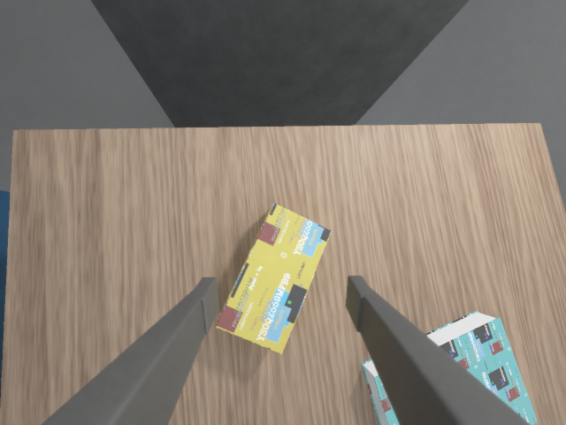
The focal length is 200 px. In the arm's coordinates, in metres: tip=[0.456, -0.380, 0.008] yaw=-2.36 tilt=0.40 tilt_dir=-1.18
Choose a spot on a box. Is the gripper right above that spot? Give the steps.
Box: pixel (274, 280)
Spot straight below the gripper: (265, 264)
Error right in the image: about 0.009 m
Error up in the image: about -0.016 m
Image right, in the arm's axes = (cos(yaw), sin(yaw)) = (cos(-2.36), sin(-2.36)) = (-0.710, -0.704)
Image up, in the arm's axes = (-sin(yaw), cos(yaw)) = (0.704, -0.710)
Move = error right * image right + error up * image up = 0.009 * (-0.710, -0.704) + (-0.016) * (0.704, -0.710) = (-0.018, 0.005) m
Target = tip + move = (0.456, -0.380) + (-0.018, 0.005) = (0.438, -0.375) m
Distance to move = sqrt((-0.018)^2 + 0.005^2) = 0.019 m
Lined up (within 0.02 m)? 0.019 < 0.02, so yes
